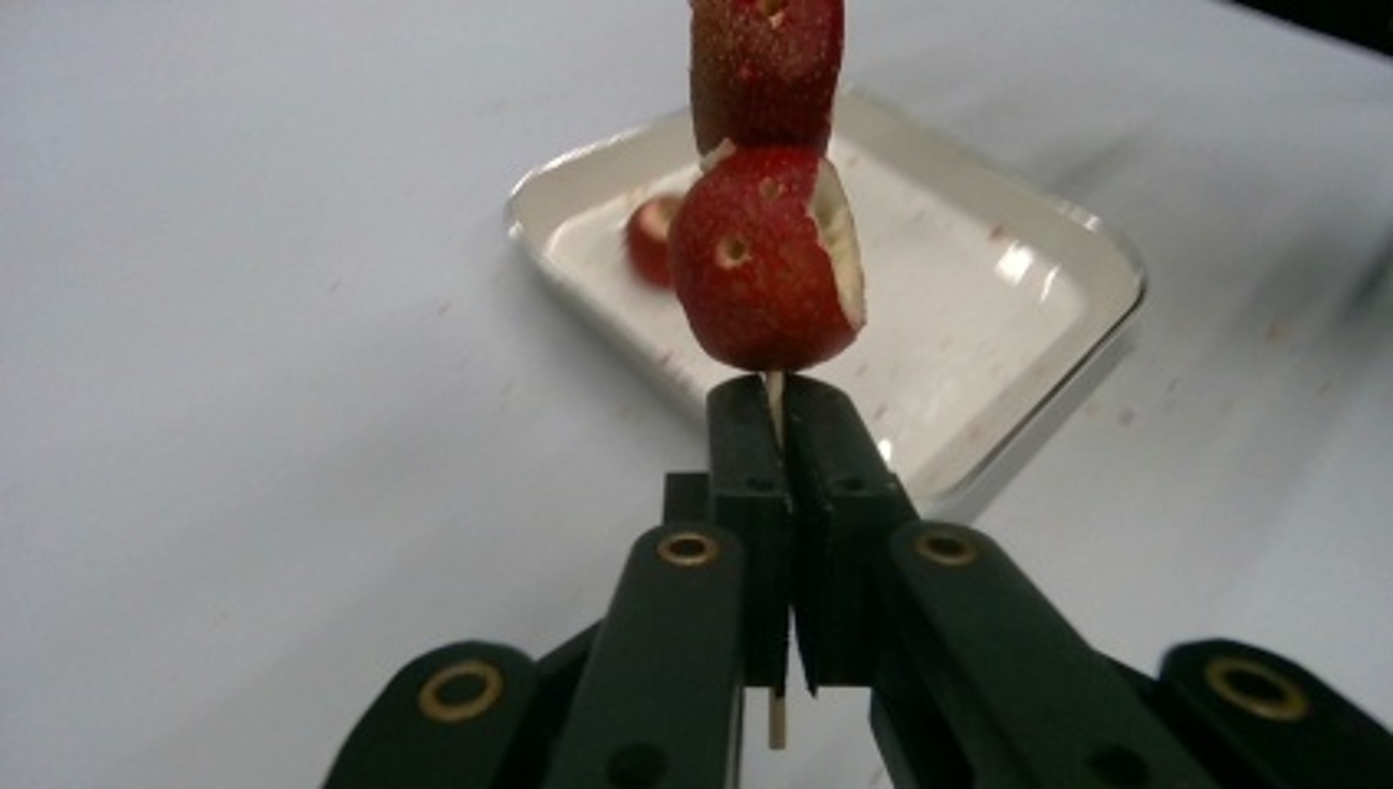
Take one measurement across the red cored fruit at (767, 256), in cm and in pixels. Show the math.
Actual size ≈ 2.5 cm
Endpoints: (767, 149), (767, 369)
Size in the image = 369 − 149 = 220 px
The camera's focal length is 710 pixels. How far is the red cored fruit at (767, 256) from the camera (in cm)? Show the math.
Depth = focal length × actual size / size in the image = 710 × 2.5 / 220 = 8.1 cm
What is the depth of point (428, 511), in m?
0.158
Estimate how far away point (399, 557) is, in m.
0.151
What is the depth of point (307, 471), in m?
0.162
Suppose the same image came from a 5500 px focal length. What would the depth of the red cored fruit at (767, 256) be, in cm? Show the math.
Depth = focal length × actual size / size in the image = 5500 × 2.5 / 220 = 62.5 cm
